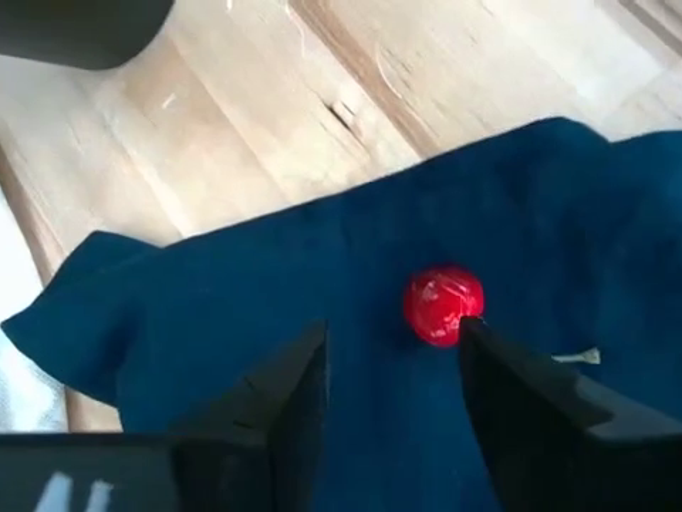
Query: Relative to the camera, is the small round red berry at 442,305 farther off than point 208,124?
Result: No.
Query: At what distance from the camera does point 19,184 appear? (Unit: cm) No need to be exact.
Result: 22
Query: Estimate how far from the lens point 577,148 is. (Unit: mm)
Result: 117
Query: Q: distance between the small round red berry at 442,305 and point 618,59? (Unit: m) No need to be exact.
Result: 0.08
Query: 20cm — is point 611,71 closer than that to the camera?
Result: Yes.
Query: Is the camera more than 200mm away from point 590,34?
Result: No.
